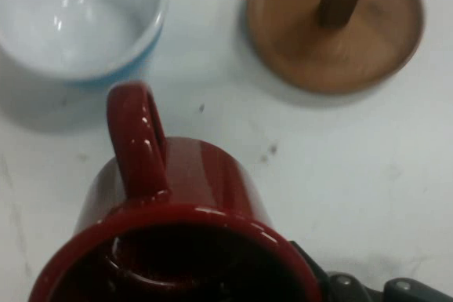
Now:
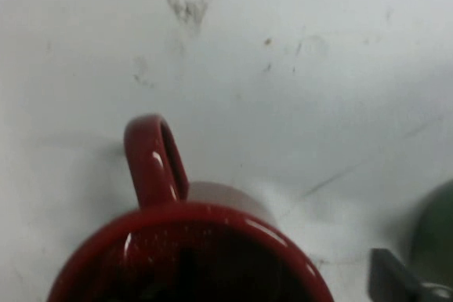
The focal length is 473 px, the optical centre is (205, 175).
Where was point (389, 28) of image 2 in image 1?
[323, 226]
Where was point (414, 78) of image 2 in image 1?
[341, 256]
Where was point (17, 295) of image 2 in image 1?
out of view
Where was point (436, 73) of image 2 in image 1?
[354, 253]
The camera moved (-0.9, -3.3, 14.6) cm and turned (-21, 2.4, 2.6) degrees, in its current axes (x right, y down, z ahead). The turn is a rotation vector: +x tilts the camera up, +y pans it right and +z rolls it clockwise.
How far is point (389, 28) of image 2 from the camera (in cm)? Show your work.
In image 1: (323, 226)
Lens distortion: small
Without the rotation = (323, 226) rotated by (21, -2.4, -2.6) degrees = (303, 45)
Parallax in x = 303 - 389 = -86 px
Pixels from centre = 303 - 205 = 98 px
Depth = (focal length * move right - pixels from centre * move ahead) / parallax = (473 * (-0.9) - 98 * 14.6) / (-86) = (-425.7 - 1430.8) / (-86) = -1856.5 / (-86) = 21.6 cm
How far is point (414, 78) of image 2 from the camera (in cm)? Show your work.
In image 1: (341, 256)
Lens distortion: small
Without the rotation = (341, 256) rotated by (21, -2.4, -2.6) degrees = (320, 75)
Parallax in x = 320 - 414 = -94 px
Pixels from centre = 320 - 205 = 115 px
Depth = (focal length * move right - pixels from centre * move ahead) / parallax = (473 * (-0.9) - 115 * 14.6) / (-94) = (-425.7 - 1679) / (-94) = -2104.7 / (-94) = 22.4 cm
